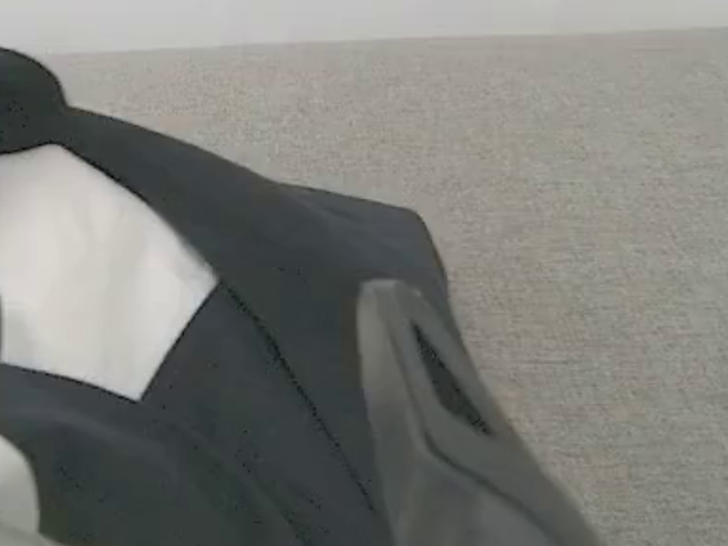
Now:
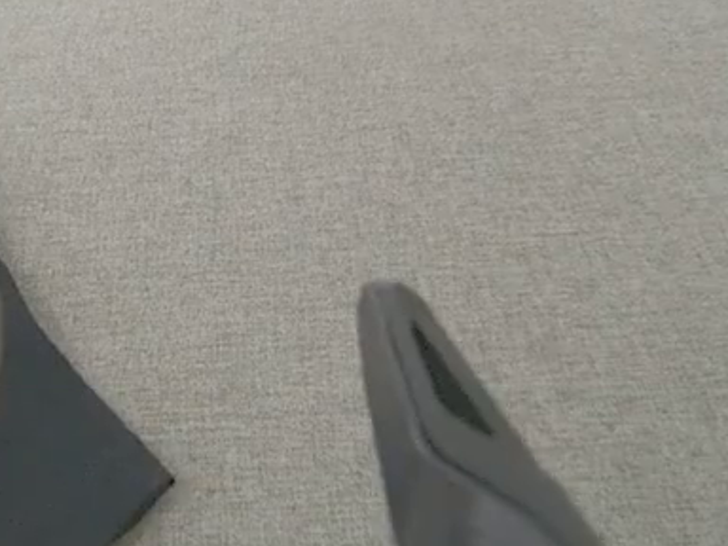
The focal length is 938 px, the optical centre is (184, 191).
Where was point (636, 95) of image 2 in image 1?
[622, 229]
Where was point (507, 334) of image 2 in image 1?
hidden
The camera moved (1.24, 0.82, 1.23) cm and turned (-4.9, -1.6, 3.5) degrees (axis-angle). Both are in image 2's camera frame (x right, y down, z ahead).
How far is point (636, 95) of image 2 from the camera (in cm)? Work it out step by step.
Match in image 1: (622, 229)
Lens distortion: small
Corrected for the turn = (622, 229) rotated by (4.9, 1.6, -3.5) degrees = (654, 121)
Disparity in y = 121 − 95 = 26 px
Pixels from centre = 121 − 191 = -70 px
Depth = (focal length × move down − pixels from centre × move ahead) / disparity = (938 × 0.82 − (-70) × 1.23) / 26 = (769.16 − (-86.1)) / 26 = 855.26 / 26 = 32.9 cm
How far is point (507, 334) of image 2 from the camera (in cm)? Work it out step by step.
Match in image 1: hidden, so can't triangulate
Depth by eye ≈ 25.6 cm
